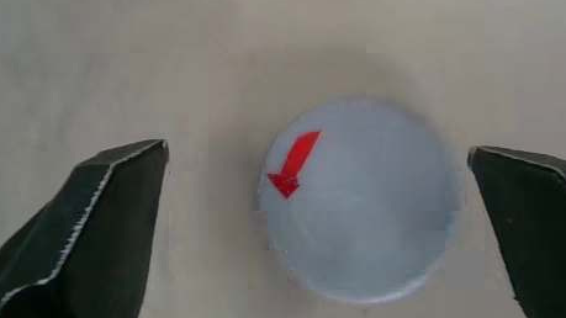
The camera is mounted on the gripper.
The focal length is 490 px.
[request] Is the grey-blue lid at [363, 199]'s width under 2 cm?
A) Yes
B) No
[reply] B)
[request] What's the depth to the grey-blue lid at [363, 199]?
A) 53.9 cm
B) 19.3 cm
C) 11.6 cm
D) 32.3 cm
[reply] C)
